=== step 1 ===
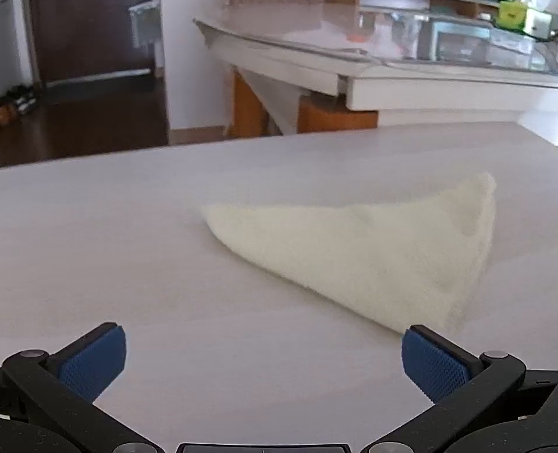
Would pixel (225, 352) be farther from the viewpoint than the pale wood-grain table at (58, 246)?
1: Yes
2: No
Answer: 2
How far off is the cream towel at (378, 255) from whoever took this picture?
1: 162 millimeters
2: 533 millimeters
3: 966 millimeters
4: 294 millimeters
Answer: 4
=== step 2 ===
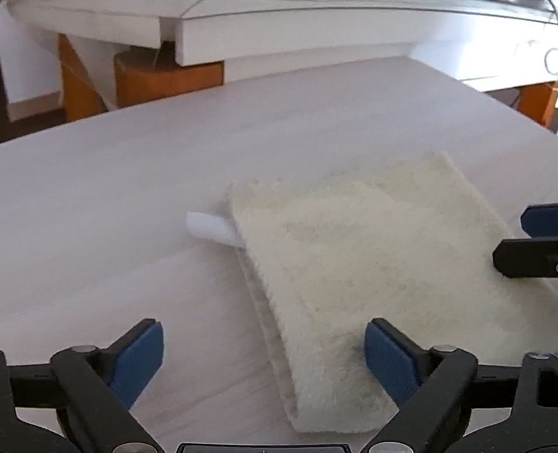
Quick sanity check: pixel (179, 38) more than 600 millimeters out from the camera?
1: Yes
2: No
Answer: 2
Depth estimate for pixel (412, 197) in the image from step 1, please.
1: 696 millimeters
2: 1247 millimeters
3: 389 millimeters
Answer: 3
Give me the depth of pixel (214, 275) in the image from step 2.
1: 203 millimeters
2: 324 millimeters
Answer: 1
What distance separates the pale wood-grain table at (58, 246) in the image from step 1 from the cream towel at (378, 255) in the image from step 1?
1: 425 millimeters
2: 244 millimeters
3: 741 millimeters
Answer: 2
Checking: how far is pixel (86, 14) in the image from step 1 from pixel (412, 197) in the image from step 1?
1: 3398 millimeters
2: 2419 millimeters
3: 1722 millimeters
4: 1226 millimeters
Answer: 1
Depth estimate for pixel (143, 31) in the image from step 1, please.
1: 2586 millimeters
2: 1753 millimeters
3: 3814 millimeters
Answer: 1
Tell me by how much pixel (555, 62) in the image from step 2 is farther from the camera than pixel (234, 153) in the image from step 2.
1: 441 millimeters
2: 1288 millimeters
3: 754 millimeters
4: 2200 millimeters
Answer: 1
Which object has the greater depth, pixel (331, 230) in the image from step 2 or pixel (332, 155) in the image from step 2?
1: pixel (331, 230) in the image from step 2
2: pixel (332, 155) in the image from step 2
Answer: 2
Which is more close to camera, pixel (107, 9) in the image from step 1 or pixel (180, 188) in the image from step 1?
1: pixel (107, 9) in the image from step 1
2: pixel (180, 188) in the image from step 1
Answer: 2
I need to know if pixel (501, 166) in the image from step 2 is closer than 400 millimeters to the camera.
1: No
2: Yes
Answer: 2
